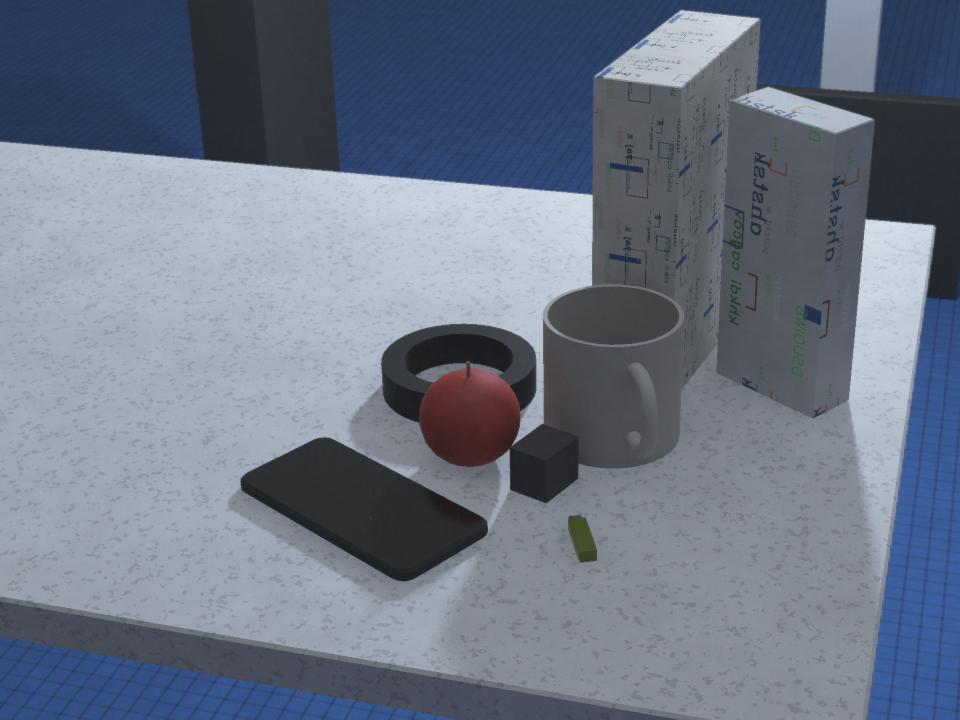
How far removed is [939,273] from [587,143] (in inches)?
43.46

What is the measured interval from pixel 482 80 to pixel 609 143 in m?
3.46

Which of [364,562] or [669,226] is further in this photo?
[669,226]

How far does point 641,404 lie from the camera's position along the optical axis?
100.1cm

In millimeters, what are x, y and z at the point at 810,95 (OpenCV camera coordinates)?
(623, -498, 3096)

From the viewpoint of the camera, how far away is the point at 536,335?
4.016 ft

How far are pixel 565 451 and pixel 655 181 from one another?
18.5 centimetres

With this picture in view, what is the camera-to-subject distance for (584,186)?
377.0cm

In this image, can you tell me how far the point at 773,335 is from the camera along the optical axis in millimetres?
1108

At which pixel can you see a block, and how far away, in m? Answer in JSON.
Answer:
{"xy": [543, 463], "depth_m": 1.009}

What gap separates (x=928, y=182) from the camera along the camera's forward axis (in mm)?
3107

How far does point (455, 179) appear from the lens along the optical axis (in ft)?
12.56

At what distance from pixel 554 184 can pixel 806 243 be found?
2.75 meters

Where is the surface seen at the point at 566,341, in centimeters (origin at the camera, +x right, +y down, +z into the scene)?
(5.4, -1.2, 102.7)

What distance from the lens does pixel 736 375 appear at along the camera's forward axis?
1.15 metres

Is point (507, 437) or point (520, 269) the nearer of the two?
point (507, 437)

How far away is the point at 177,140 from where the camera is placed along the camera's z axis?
4106 mm

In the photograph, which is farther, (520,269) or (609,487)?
(520,269)

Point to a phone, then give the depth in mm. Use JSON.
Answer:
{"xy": [365, 508], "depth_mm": 1006}
